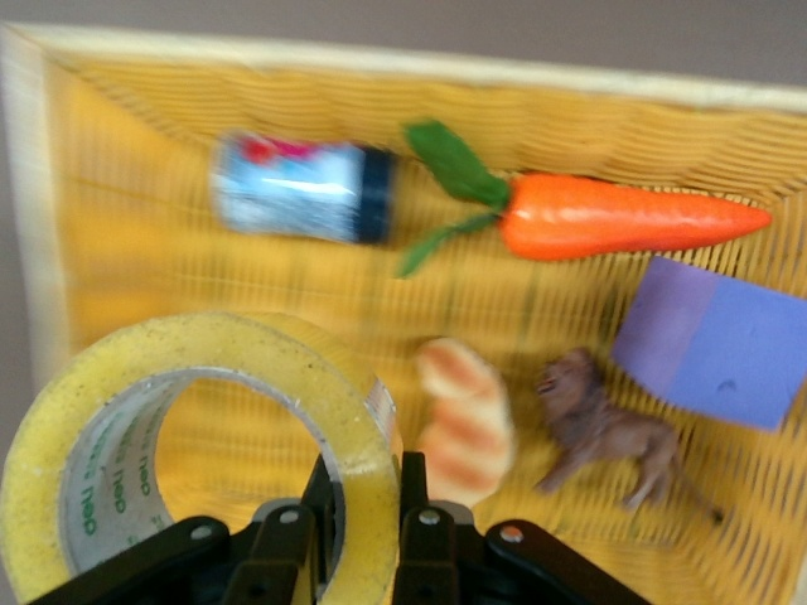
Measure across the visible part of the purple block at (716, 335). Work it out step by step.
Real span ≈ 6.2 cm
Edges: (694, 411), (734, 278)
Apparent span = √((734 − 694)² + (411 − 278)²) = 139 px
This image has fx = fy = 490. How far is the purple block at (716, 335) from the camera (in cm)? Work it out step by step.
Distance from the camera = focal length × real span ÷ apparent span = 490 × 6.2 ÷ 139 = 21.9 cm
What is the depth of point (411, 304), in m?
0.28
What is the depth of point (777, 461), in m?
0.25
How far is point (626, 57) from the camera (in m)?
0.25
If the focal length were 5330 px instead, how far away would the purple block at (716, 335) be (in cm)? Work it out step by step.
Distance from the camera = focal length × real span ÷ apparent span = 5330 × 6.2 ÷ 139 = 237.7 cm
